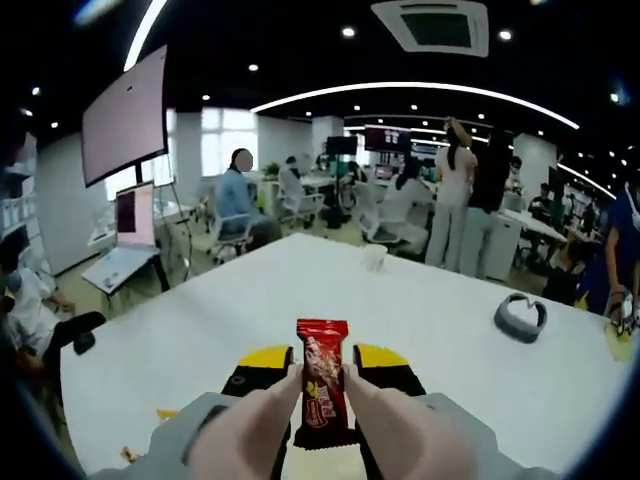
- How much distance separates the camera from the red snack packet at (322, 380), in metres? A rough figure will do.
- ~0.10 m
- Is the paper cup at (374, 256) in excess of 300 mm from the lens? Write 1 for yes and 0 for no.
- 1
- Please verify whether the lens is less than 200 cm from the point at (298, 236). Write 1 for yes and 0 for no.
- 1
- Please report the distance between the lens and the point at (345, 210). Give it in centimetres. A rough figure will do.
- ~399 cm
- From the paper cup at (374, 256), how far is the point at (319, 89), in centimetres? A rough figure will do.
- ~400 cm
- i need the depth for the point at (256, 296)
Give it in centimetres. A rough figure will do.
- ~56 cm
